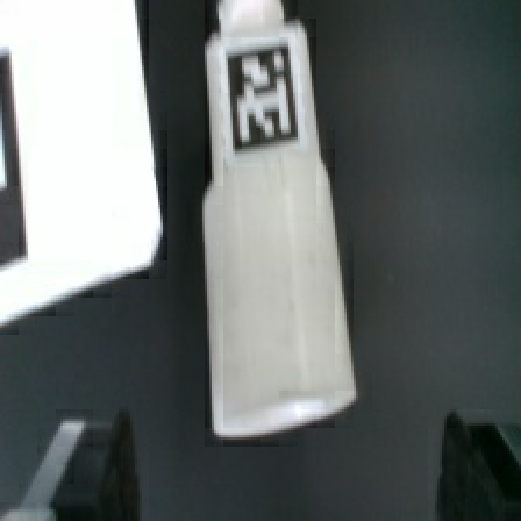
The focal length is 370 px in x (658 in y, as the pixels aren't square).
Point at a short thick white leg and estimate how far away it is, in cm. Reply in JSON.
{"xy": [273, 280], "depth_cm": 9.9}
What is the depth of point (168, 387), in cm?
13.9
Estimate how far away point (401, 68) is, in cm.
15.5
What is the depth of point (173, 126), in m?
0.147
